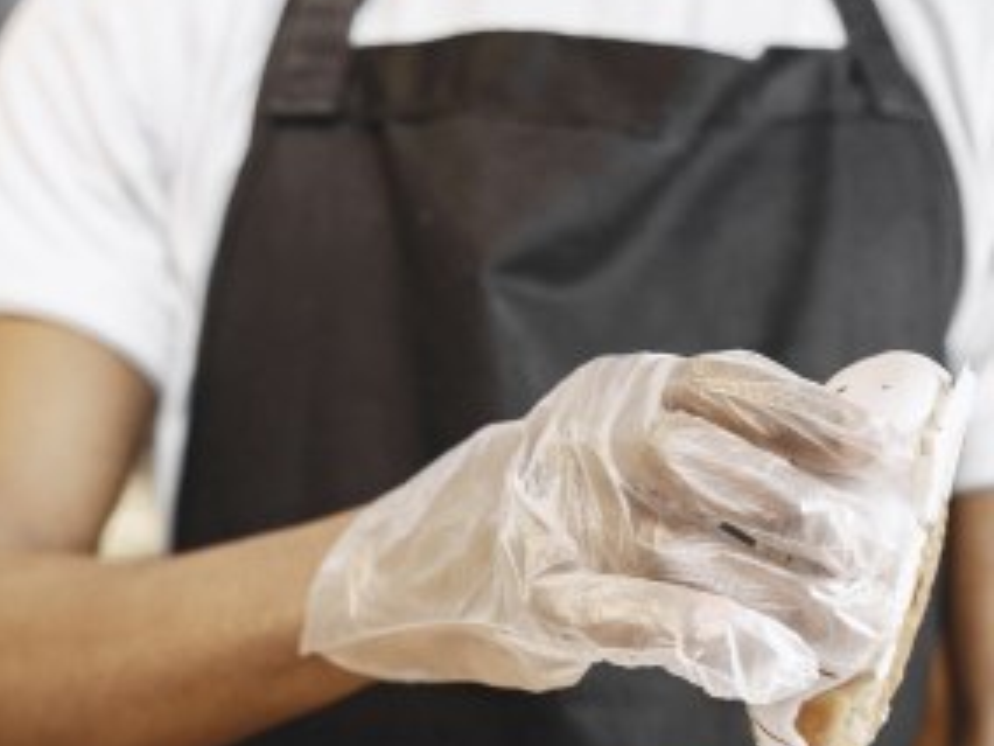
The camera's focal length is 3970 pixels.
Prompt: The pastry @ 873,691 is how far from the camera in centimetres? Leave out the unit.
Response: 115

Prompt: The short sleeve @ 71,162 is how far from the camera in centimetres? Leave out the unit.
Response: 148

Prompt: The spot at 876,302 is how far from the camera in centimetres? Leave out the unit.
Response: 148

Prompt: The transparent latex glove @ 631,537 is how far from the camera in centimetres? Leave out the unit.
Response: 117

Prompt: The spot at 250,64 is how far from the camera in centimetres? Leave out the unit.
Response: 150

Prompt: The spot at 71,222 is how far from the camera in centimetres? Leave out the unit.
Response: 147

Prompt: camera to the spot at 257,183 distance pls
(in centimetres) Leave out the unit.
Response: 149

